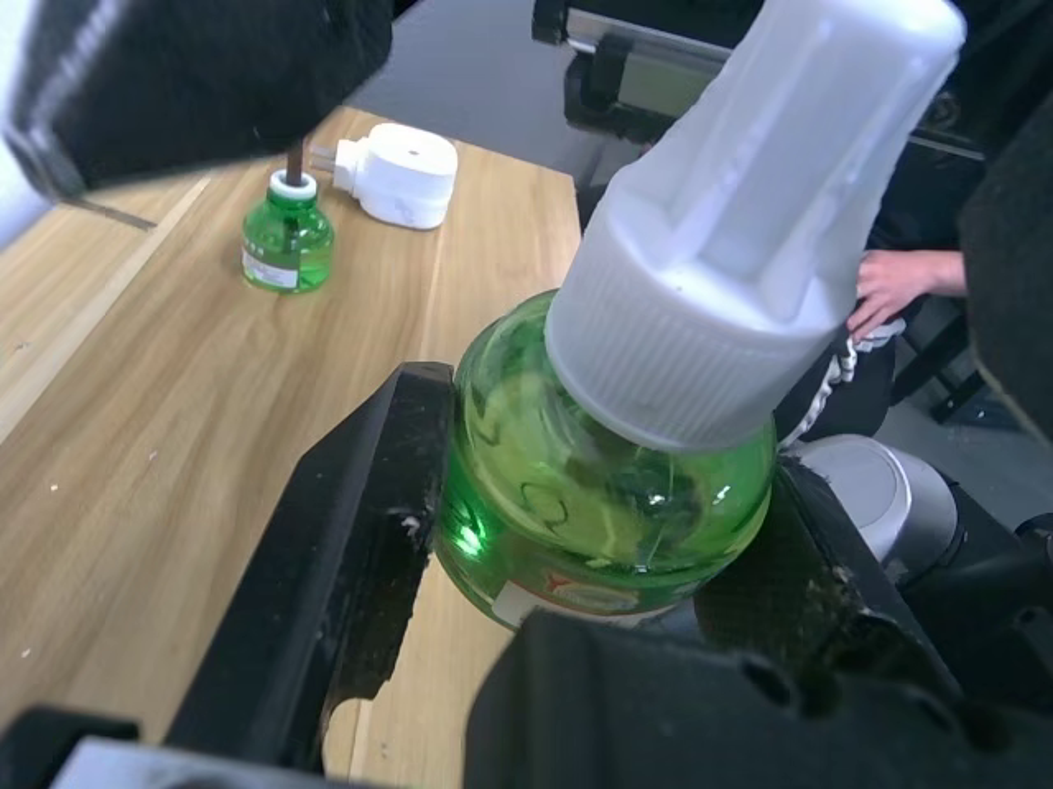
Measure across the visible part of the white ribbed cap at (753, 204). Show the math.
Real size ~ 2.3 cm
Endpoints: (646, 155), (861, 254)
Size in pixels = sqrt((861 - 646)**2 + (254 - 155)**2) = 237 px
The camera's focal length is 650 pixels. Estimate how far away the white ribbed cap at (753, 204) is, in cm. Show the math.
Depth = focal length * real size / size in pixels = 650 * 2.3 / 237 = 6.3 cm
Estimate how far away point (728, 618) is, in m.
0.08
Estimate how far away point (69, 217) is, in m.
0.33
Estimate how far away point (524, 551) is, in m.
0.07
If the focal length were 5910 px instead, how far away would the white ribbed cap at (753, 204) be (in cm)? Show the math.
Depth = focal length * real size / size in pixels = 5910 * 2.3 / 237 = 57.4 cm
